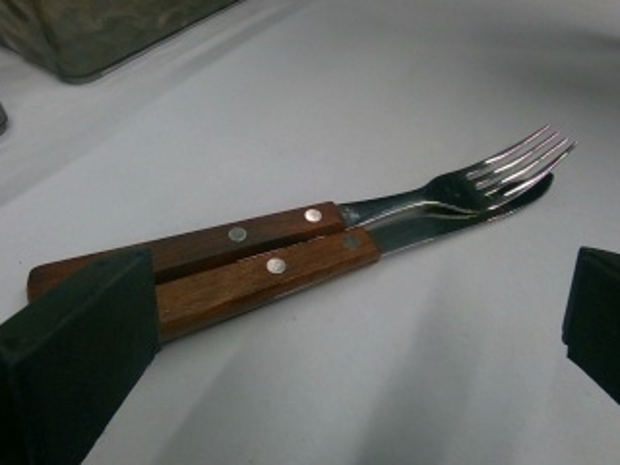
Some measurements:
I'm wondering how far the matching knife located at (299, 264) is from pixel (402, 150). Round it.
Pixel (402, 150) and the matching knife located at (299, 264) are 0.09m apart.
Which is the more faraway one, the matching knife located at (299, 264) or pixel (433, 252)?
In terms of distance to the camera, between the matching knife located at (299, 264) and pixel (433, 252) the larger belongs to pixel (433, 252).
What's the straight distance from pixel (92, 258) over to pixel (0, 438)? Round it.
The 3D distance between pixel (92, 258) and pixel (0, 438) comes to 0.07m.
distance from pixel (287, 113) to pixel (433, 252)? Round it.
The segment joining pixel (287, 113) and pixel (433, 252) has a length of 0.09m.
